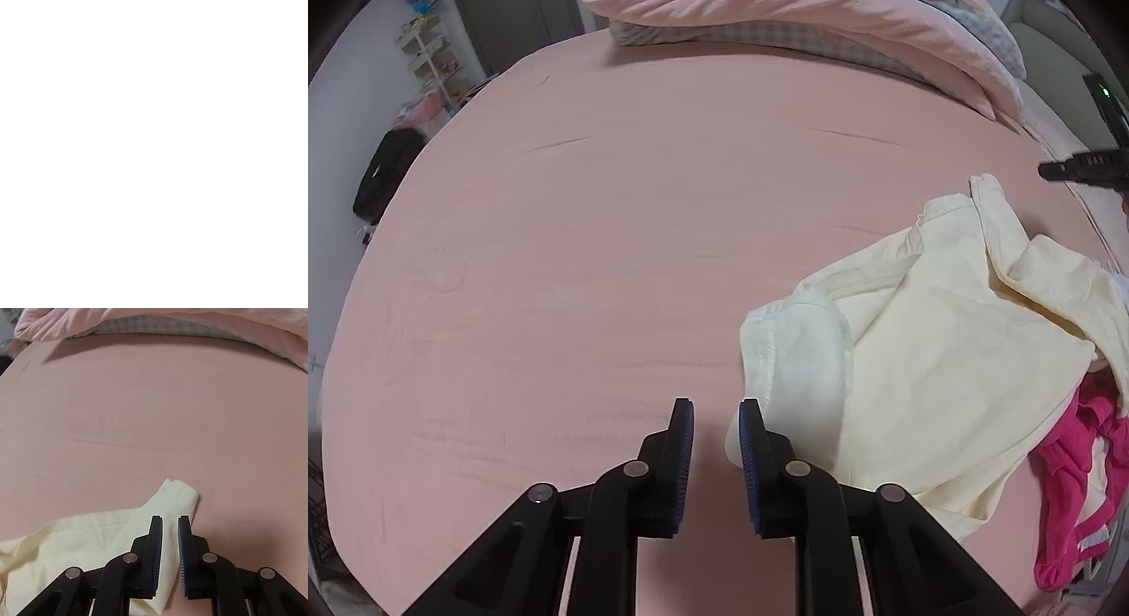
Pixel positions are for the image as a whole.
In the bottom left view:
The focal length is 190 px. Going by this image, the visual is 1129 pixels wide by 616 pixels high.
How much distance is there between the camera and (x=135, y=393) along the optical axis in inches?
11.93

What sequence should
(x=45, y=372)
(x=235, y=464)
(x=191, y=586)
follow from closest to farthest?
(x=191, y=586) < (x=235, y=464) < (x=45, y=372)

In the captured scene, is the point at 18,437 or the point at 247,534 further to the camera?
the point at 18,437

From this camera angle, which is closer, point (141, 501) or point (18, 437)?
point (141, 501)

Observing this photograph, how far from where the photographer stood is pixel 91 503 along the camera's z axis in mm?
235

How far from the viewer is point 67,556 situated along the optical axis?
0.683ft

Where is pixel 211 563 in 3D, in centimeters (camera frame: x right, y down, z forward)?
(2.4, 4.3, 6.8)

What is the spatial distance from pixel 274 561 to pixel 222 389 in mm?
256

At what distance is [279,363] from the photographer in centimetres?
27.1

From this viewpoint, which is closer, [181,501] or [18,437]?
[181,501]

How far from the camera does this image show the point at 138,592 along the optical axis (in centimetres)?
6.0

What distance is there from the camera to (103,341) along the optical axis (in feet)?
1.444

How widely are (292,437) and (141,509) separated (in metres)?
0.229

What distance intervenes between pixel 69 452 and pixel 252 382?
32.7cm

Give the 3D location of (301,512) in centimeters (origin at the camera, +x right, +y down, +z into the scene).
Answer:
(17.7, 6.0, 16.5)

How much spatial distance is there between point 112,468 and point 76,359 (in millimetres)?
387

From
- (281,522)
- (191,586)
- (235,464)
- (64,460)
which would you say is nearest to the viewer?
(191,586)

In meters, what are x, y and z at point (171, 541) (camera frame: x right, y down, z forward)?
(0.018, 0.085, 0.184)

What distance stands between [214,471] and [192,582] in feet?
0.553

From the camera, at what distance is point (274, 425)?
0.727ft

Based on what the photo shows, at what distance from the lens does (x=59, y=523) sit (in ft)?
0.766

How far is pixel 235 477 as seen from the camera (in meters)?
0.206

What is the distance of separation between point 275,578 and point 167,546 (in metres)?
0.142
